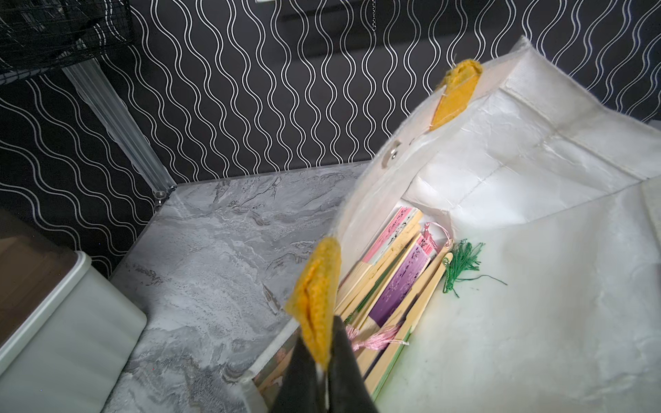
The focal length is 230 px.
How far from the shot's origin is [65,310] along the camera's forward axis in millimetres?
223

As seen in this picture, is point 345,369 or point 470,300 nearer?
point 345,369

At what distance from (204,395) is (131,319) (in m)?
0.133

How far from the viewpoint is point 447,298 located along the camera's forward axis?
0.270m

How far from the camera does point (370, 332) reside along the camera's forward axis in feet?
0.809

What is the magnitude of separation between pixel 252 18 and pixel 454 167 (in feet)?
1.338

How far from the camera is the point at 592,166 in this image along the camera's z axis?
187 mm

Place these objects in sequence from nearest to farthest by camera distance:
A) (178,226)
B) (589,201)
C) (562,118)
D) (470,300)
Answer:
(562,118), (589,201), (470,300), (178,226)

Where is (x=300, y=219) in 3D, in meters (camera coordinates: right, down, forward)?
(-0.047, 0.042, 0.430)

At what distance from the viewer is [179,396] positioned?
256mm

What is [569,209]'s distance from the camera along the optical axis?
0.227m

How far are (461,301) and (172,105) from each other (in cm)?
60.4

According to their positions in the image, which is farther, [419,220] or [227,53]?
[227,53]

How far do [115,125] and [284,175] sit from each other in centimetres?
35.4

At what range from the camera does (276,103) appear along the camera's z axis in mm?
490

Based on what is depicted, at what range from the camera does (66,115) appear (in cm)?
40.1

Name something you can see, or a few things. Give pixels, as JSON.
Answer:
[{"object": "tote bag", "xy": [536, 322]}]

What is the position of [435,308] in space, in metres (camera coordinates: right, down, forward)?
(0.127, 0.122, 0.266)
